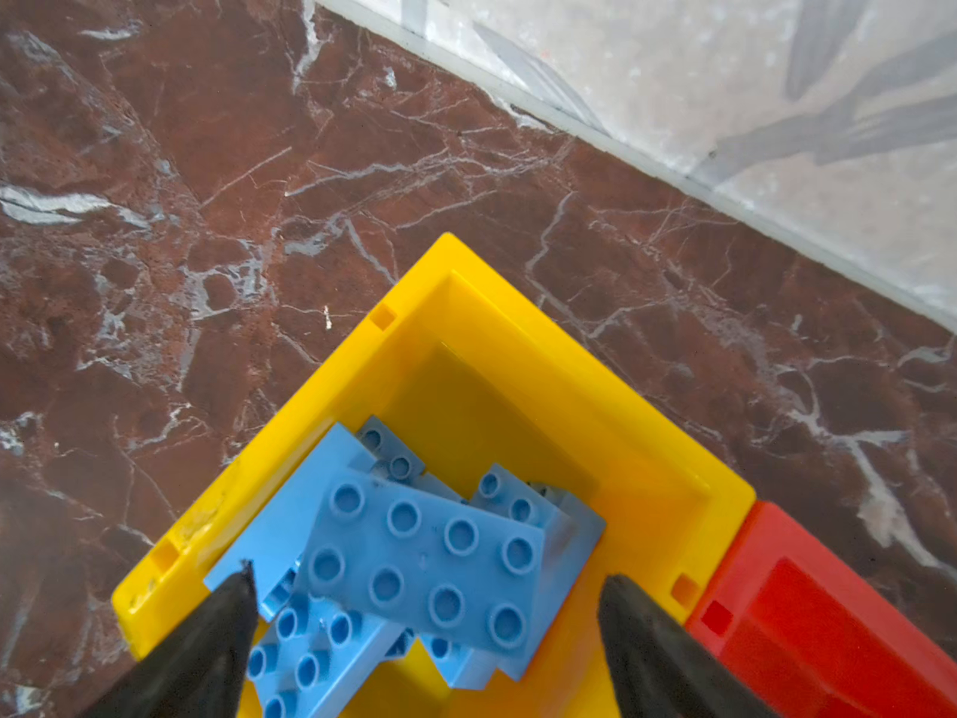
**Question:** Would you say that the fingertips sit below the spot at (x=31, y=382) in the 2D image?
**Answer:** Yes.

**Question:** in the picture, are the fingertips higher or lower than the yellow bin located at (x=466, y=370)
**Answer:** In the picture, the fingertips appear lower than the yellow bin located at (x=466, y=370).

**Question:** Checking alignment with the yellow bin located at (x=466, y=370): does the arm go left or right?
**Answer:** Right, no doubt.

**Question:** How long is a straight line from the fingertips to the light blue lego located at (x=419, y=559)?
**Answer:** Around 1.8 centimetres to the light blue lego located at (x=419, y=559).

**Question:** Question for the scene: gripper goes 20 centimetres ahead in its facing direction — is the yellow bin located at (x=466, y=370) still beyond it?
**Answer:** no

